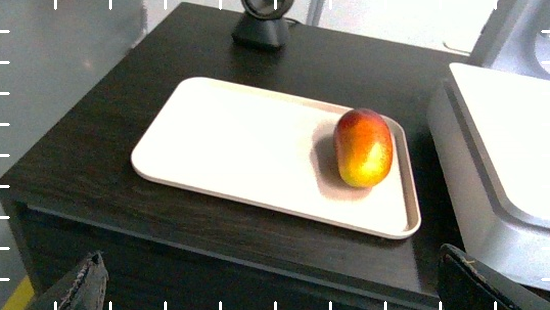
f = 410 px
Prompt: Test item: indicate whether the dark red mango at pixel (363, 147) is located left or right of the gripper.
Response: Relative to the end effector, the dark red mango at pixel (363, 147) falls on the right.

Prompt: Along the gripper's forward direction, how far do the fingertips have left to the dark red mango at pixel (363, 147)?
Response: Only counting the approach direction, the dark red mango at pixel (363, 147) is forward of the fingertip plane by 301 millimetres.

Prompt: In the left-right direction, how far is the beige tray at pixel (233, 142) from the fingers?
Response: The side-to-side move that centers the gripper on the beige tray at pixel (233, 142) is 5 millimetres to the left.

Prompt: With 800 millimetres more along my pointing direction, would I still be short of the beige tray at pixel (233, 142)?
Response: No

